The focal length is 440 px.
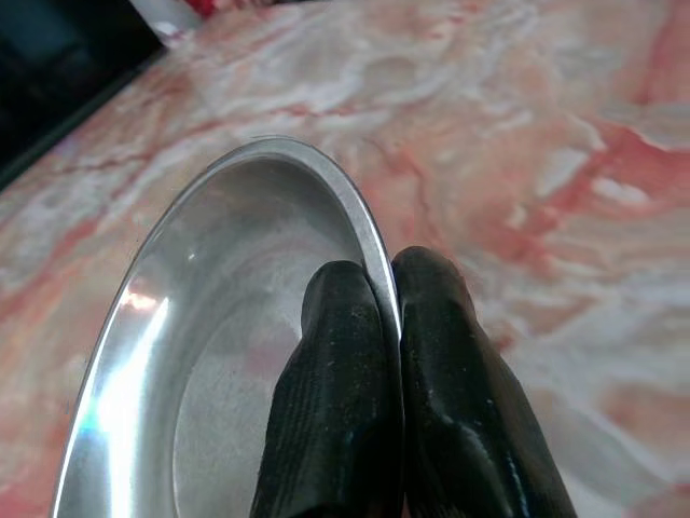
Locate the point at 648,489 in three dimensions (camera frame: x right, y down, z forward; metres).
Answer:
(0.095, 0.073, 0.137)

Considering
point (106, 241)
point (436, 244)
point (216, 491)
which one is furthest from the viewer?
point (106, 241)

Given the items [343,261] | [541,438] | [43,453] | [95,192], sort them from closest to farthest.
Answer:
[541,438] → [343,261] → [43,453] → [95,192]

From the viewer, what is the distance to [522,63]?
0.30m

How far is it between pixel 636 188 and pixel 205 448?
0.716 ft

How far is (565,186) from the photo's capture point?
22.0cm

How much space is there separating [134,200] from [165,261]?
0.29 metres

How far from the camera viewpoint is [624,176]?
209mm

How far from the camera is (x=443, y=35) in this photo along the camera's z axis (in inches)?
14.52

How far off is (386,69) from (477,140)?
14.7cm

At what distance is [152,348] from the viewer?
197mm

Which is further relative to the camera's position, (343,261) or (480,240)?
(480,240)

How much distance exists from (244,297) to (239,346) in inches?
0.76

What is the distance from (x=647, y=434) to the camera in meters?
0.15

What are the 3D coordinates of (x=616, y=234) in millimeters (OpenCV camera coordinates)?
(120, -11, 193)

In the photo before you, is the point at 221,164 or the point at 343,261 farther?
the point at 221,164

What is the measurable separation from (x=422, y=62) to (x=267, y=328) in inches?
11.30

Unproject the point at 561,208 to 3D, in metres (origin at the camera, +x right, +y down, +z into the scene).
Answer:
(0.105, -0.025, 0.213)

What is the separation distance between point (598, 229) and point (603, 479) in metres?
0.11

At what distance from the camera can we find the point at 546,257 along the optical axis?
20.1 cm

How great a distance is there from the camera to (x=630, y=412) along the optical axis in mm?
151

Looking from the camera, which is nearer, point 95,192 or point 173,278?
point 173,278

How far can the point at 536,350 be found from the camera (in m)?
0.18
